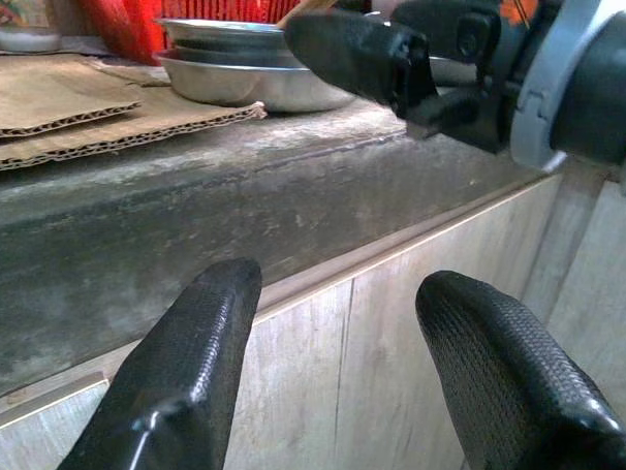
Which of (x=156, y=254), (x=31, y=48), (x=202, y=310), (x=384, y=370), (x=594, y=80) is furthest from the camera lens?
(x=31, y=48)

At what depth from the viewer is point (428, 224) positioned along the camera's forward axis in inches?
12.38

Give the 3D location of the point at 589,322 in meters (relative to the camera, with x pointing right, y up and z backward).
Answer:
(0.330, -0.105, -0.503)

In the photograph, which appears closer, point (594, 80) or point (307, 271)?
point (594, 80)

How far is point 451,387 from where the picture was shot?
0.082m

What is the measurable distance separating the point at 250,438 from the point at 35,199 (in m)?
0.208

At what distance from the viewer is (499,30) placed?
12.4 centimetres

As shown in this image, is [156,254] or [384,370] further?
[384,370]

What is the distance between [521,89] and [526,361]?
0.302 feet

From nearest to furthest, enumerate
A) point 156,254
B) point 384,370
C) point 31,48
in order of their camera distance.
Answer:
point 156,254 → point 384,370 → point 31,48

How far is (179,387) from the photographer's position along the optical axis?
0.188ft

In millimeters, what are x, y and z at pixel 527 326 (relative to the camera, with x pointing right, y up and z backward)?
(35, -15, -70)

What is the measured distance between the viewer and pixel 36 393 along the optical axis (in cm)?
17.8

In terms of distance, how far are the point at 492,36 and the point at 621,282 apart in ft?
1.494

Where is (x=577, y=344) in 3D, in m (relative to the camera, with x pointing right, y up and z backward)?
(0.330, -0.137, -0.524)

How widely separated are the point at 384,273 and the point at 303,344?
0.251ft

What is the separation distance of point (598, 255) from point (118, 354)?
490 millimetres

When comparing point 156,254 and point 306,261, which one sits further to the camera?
point 306,261

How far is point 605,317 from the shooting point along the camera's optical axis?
0.487 m

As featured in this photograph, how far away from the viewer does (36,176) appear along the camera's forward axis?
16.9 centimetres

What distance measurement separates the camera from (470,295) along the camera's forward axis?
0.081 metres

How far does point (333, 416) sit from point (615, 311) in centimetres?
35.9

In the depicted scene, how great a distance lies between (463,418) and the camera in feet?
0.254
